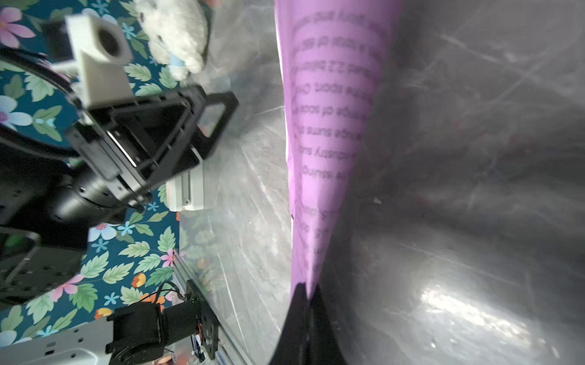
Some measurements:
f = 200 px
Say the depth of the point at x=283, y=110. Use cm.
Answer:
About 23.8 cm from the camera.
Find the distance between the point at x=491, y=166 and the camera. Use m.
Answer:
The depth is 0.106 m.
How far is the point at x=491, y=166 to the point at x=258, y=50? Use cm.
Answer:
roughly 28.3 cm
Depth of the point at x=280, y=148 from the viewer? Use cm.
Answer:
24.1 cm or so.
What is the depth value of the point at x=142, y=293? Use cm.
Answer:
It's roughly 64.4 cm from the lens.
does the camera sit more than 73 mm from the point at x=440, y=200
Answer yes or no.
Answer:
Yes.
